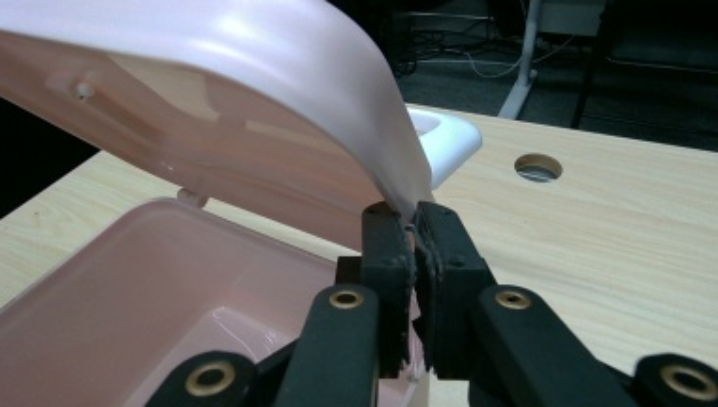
Depth-wise, how much farther is the spot at column 426, row 178 than the spot at column 349, row 362, in metres? Reply in plain English.
The camera's distance to the spot at column 426, row 178 is greater than its distance to the spot at column 349, row 362 by 0.070 metres.
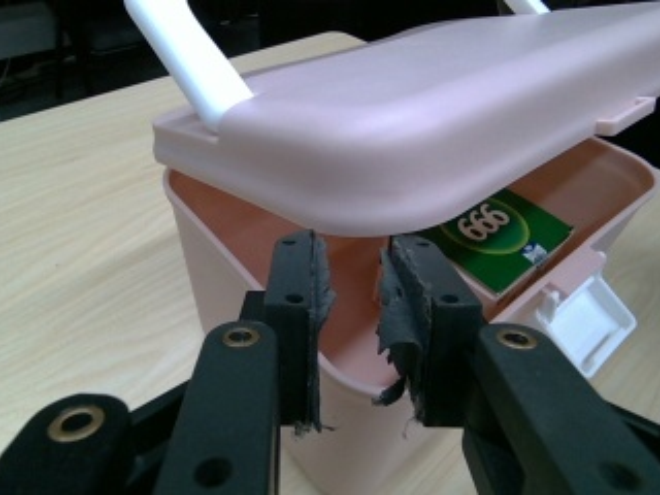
Depth-wise, how much farther is the spot at column 586, row 252 than the spot at column 654, row 471, in metres? Reply in plain English.
The camera's distance to the spot at column 586, row 252 is greater than its distance to the spot at column 654, row 471 by 0.140 metres.
